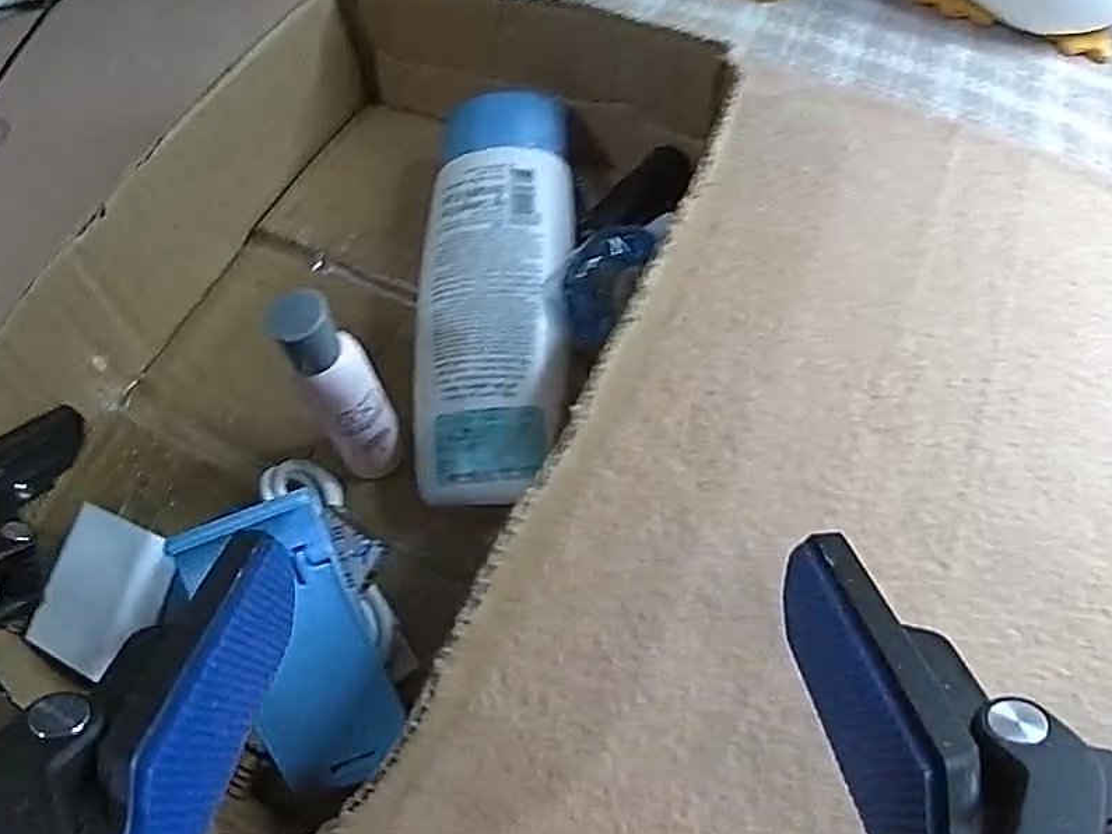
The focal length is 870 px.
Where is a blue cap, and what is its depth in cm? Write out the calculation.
Location: (497, 121)
Opposite edges: (444, 128), (566, 121)
Apparent size = √((566 − 444)² + (128 − 121)²) = 122 px
True size ≈ 4.2 cm
Depth = focal length × true size / apparent size = 870 × 4.2 / 122 = 30.0 cm
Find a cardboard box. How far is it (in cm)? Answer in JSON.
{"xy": [294, 178], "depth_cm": 33.2}
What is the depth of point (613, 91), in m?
0.29
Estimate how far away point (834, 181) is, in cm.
30.8
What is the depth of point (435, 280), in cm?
26.0
